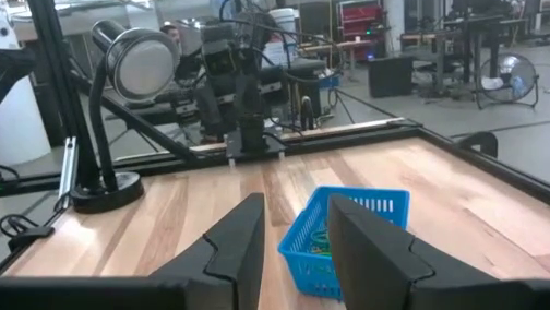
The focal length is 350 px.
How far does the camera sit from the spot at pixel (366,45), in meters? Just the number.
4.22
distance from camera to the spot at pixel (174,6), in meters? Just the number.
4.15
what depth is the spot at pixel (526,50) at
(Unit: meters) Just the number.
3.99
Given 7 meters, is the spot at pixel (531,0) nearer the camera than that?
Yes.
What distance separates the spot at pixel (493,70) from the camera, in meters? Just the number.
3.88
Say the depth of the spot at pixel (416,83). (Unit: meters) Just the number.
4.28
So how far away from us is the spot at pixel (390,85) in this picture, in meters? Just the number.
4.24
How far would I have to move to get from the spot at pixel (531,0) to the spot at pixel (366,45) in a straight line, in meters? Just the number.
1.79
